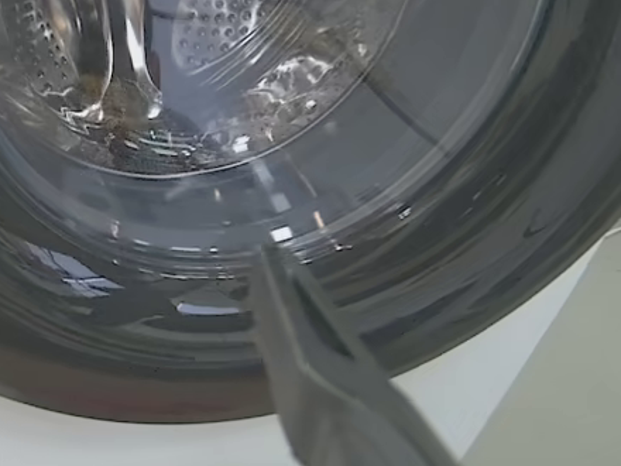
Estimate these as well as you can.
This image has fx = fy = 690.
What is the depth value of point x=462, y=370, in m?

Around 0.553 m.

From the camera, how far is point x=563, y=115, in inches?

Around 15.8 in.

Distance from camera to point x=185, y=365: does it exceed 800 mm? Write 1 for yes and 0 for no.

0

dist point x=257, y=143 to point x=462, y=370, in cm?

Around 25.6 cm.

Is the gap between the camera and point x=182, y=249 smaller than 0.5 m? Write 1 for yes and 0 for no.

1

